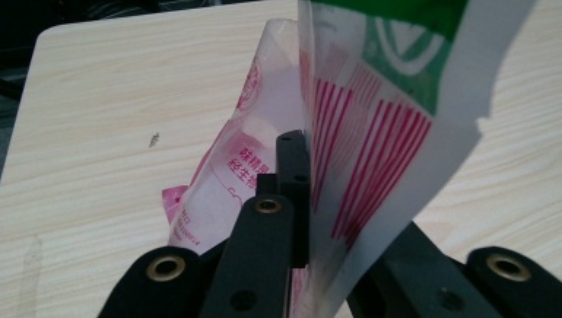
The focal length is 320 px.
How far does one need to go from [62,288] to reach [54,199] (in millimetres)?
68

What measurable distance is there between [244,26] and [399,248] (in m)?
0.370

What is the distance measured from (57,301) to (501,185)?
0.315 meters

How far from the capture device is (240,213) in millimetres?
73

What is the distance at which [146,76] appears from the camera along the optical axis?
313 millimetres

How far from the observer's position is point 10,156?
0.246 m

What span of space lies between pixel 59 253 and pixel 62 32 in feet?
0.914

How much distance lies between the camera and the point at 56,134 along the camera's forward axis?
261 mm

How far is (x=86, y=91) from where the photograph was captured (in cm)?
29.6

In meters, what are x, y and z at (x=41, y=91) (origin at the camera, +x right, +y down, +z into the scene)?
(-0.224, -0.064, 0.294)

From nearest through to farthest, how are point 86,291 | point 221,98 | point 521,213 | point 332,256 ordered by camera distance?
point 332,256, point 86,291, point 521,213, point 221,98

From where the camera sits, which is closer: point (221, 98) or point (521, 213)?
point (521, 213)

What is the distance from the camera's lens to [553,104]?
31.3 cm

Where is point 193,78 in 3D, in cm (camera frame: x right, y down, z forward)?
(-8.7, -8.1, 31.5)

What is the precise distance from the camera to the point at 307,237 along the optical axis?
8.6 centimetres

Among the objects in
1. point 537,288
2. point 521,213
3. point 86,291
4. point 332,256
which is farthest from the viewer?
point 521,213

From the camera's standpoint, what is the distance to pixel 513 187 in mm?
246

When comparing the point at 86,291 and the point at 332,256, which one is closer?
the point at 332,256

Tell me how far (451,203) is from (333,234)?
198 millimetres

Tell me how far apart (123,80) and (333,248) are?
302 mm

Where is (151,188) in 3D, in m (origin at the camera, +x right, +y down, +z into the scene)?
(-0.095, 0.022, 0.232)

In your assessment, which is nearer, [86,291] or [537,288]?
[537,288]

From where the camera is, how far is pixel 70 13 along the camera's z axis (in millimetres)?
1415
